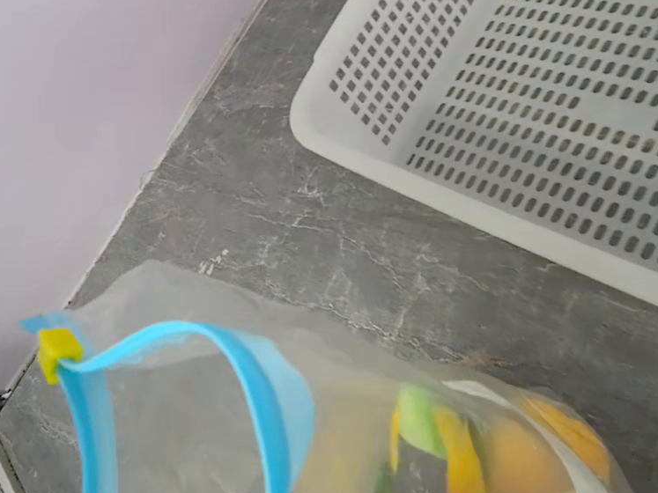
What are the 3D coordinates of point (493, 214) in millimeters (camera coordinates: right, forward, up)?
(88, 338, 18)

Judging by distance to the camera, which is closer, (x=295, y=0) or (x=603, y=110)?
(x=603, y=110)

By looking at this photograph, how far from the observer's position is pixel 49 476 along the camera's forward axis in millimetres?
565

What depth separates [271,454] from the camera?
0.293 ft

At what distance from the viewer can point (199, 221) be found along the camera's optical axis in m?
0.60

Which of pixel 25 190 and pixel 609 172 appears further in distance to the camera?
pixel 25 190

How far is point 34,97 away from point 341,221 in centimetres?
35.7

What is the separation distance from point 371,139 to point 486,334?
0.554 feet

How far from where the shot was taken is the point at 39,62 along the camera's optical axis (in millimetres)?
584

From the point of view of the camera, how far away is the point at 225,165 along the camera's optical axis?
609 mm

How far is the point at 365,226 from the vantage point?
50.1 centimetres

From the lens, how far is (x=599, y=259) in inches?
12.00

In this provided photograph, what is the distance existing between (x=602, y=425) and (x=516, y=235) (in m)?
0.13

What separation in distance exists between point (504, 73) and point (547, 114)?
0.174ft

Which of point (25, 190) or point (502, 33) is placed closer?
point (502, 33)

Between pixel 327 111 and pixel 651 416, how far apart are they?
274 mm

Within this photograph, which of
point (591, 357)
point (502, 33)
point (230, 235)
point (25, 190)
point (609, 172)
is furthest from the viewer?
point (25, 190)

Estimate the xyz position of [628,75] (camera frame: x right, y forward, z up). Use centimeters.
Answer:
(20.6, 43.7, 11.4)

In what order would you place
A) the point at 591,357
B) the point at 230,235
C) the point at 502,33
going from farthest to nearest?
the point at 230,235
the point at 502,33
the point at 591,357

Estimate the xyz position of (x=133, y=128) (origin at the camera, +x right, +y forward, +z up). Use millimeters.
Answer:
(-241, 695, 137)

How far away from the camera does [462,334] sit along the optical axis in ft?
1.41

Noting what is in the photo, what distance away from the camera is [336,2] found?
622 mm

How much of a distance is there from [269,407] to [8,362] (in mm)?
730
